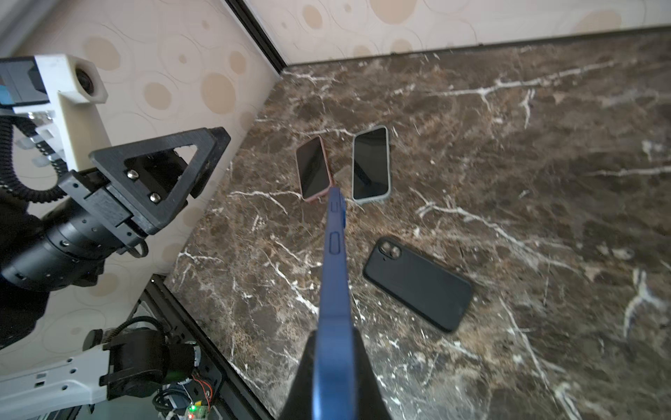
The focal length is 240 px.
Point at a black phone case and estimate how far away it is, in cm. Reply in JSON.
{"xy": [432, 291], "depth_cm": 33.3}
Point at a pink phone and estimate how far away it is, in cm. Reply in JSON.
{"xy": [315, 178], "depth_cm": 50.8}
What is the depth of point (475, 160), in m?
0.38
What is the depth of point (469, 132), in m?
0.40
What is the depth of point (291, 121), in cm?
64.6
